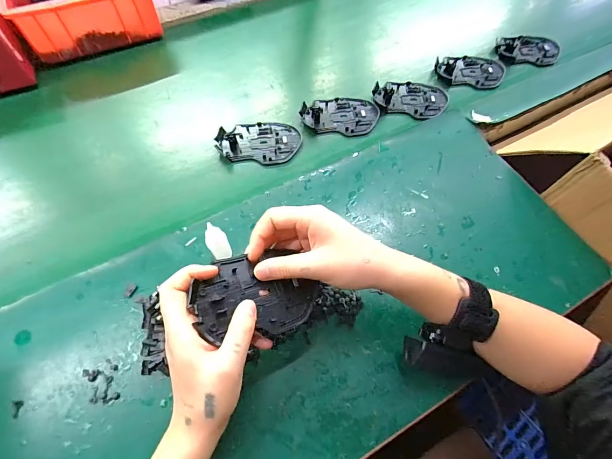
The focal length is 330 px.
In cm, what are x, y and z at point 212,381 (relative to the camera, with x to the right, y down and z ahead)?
(-7.0, 11.4, 24.7)

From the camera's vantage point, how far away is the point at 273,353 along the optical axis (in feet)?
1.109

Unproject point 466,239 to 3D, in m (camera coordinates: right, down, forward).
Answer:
(0.198, 0.012, 0.406)

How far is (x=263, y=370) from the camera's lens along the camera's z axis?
33.2 cm

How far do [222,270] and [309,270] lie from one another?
0.261 ft

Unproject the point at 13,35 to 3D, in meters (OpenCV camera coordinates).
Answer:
(-0.419, -0.278, 0.473)

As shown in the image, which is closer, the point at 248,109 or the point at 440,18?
the point at 248,109

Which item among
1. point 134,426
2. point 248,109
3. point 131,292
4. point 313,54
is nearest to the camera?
point 134,426

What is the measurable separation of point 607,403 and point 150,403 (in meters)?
0.385

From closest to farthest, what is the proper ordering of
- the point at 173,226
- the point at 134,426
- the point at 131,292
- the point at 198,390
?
the point at 198,390 → the point at 134,426 → the point at 131,292 → the point at 173,226

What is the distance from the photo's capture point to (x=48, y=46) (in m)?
0.500

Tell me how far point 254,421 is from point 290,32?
0.612 meters

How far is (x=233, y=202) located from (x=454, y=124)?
0.344 metres

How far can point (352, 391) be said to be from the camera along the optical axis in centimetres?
32.6

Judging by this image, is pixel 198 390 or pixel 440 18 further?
pixel 440 18

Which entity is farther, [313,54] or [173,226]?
[313,54]

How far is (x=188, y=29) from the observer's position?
1.915ft

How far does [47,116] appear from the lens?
480mm

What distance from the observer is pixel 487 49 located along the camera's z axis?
1.891ft

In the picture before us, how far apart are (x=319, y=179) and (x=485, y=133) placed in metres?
0.278

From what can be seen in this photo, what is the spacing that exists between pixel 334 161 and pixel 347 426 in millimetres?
312

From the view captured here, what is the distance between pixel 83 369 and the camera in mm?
324

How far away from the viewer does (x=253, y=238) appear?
0.966 feet
